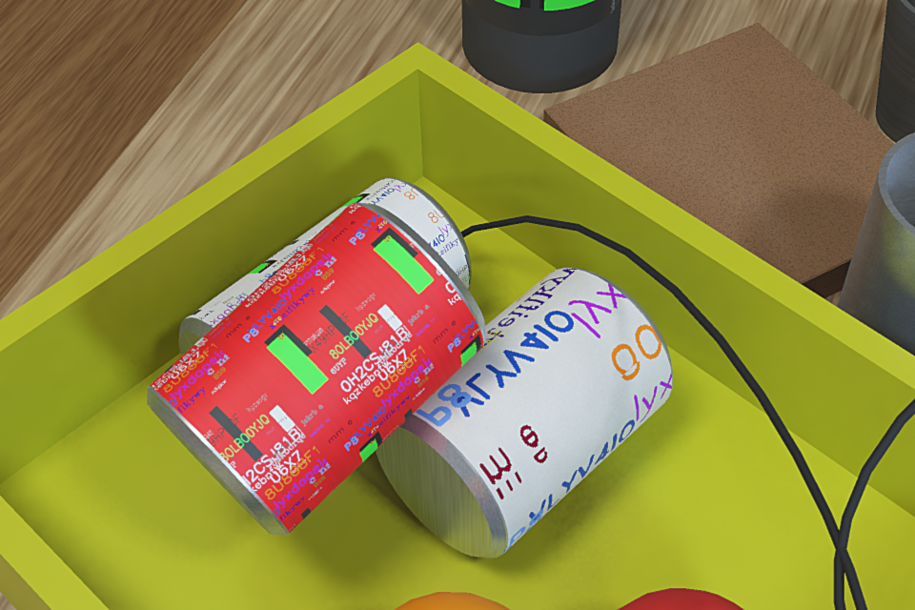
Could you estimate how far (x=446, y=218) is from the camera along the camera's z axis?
0.611 m

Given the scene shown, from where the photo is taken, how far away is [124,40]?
2.160m

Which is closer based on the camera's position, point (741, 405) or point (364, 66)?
point (741, 405)

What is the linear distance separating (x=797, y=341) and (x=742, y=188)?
0.422ft

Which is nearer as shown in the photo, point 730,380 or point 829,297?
point 730,380

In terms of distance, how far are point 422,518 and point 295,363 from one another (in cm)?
12.3

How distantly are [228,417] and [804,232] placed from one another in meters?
0.313

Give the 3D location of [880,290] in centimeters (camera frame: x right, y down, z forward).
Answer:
(17.3, -0.6, 56.5)

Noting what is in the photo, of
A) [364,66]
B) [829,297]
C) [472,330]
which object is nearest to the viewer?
[472,330]

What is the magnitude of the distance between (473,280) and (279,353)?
0.201m

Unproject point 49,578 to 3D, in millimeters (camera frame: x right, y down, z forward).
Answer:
(-144, 96, 487)

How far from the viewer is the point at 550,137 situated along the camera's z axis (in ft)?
2.054

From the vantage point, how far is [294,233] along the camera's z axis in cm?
65.7

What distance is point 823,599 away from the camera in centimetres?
55.6

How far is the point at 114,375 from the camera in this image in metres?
0.615

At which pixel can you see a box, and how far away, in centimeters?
(742, 150), 69.3 centimeters

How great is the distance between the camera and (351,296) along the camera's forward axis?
48.7 cm

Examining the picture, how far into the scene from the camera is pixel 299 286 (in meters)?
0.493
